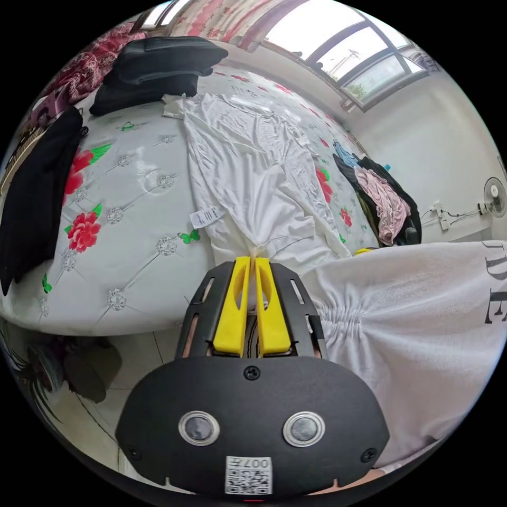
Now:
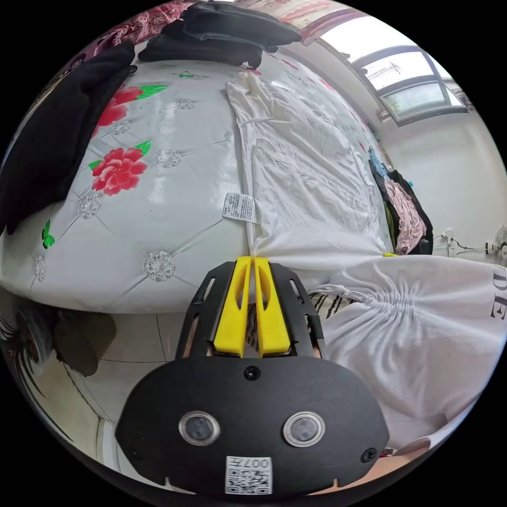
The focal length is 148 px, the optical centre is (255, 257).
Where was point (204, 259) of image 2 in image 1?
[145, 291]
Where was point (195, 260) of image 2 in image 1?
[139, 292]
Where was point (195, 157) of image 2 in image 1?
[133, 209]
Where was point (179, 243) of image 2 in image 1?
[127, 281]
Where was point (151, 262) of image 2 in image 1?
[112, 297]
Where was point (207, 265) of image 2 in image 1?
[148, 295]
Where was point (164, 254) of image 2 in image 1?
[118, 290]
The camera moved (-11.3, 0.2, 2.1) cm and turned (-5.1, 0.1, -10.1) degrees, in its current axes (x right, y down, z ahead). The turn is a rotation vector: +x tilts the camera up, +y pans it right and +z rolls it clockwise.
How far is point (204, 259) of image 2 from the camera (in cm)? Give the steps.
Same point in image 1: (145, 291)
Lens distortion: too large to triangulate
Depth: about 16.8 cm
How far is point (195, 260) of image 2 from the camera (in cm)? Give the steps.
Same point in image 1: (139, 292)
Lens distortion: too large to triangulate
Depth: about 16.2 cm
